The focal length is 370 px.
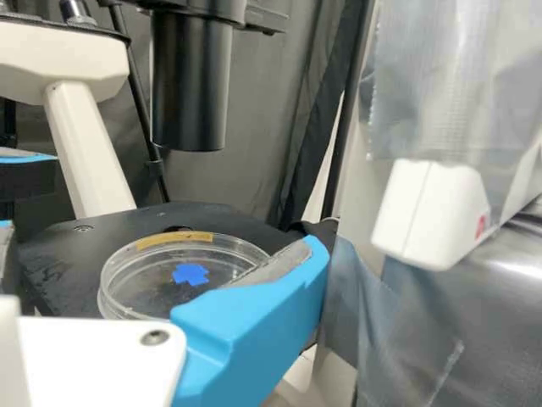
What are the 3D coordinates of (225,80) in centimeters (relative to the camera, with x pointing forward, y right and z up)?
(21.4, -2.8, 7.2)

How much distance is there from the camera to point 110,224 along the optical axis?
11.17 inches

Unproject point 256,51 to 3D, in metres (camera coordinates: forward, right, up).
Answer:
(0.879, -0.043, 0.361)

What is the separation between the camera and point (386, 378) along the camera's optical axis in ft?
0.392

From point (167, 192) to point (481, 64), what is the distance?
596 mm

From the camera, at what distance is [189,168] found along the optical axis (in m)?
0.913

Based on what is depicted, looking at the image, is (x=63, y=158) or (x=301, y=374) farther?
(x=63, y=158)

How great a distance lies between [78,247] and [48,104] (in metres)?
0.164

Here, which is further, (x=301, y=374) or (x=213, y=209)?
(x=213, y=209)

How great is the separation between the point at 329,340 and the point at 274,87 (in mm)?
839

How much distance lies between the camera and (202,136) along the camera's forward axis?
8.32 inches

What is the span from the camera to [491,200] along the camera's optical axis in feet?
0.328

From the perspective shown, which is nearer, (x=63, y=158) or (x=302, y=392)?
(x=302, y=392)

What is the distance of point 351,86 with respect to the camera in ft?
2.936

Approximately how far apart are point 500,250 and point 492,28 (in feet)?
0.187

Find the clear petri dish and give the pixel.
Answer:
[135, 292]

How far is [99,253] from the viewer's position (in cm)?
24.3

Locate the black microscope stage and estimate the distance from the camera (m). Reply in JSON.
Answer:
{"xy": [60, 241], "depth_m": 0.252}

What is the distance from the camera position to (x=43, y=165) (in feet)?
0.784
